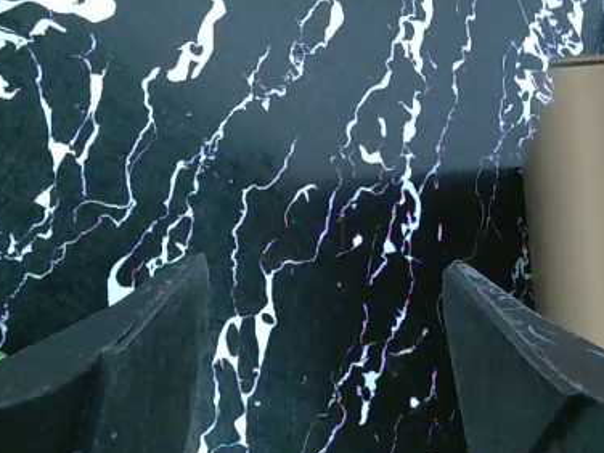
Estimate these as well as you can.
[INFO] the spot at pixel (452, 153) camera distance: 14.7in
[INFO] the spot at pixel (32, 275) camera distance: 9.6in
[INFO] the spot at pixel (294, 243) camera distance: 12.1in
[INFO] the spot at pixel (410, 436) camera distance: 12.8in
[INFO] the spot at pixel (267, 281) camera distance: 11.7in
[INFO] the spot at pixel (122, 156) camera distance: 10.6in
